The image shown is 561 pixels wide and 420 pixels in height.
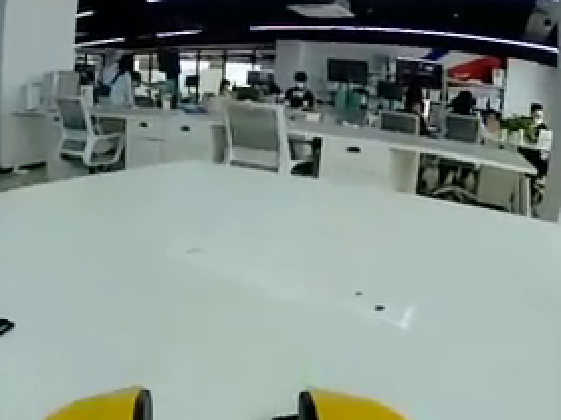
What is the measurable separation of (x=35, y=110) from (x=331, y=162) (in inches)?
124.90

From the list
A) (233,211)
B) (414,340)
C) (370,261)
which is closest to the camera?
(414,340)

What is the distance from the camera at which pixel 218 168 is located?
3.618ft

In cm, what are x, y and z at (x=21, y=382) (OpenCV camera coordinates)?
(-17.4, 12.0, 23.5)

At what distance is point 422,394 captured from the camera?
27.5 centimetres

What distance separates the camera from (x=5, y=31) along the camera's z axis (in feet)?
11.847

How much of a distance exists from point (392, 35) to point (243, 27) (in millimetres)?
1822

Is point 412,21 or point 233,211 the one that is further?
point 412,21

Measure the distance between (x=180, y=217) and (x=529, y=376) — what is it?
0.527m

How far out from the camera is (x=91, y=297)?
0.369 m

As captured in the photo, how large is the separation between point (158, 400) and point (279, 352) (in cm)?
10.6

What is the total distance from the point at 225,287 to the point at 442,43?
16.893 feet

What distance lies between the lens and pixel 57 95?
3506mm

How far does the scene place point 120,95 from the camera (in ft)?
13.835

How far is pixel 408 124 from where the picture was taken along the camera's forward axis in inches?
128.90

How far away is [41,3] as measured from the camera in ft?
12.779

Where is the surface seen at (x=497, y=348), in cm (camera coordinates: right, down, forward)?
(19.8, 12.2, 33.5)

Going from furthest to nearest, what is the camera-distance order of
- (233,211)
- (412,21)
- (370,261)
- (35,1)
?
(412,21), (35,1), (233,211), (370,261)

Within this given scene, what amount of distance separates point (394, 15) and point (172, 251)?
5.101 metres

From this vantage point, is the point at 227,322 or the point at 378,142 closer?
the point at 227,322

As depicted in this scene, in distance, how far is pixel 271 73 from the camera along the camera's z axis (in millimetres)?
4742

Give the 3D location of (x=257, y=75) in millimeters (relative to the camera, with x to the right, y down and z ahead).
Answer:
(-238, -1486, 4562)

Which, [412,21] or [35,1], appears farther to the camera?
[412,21]
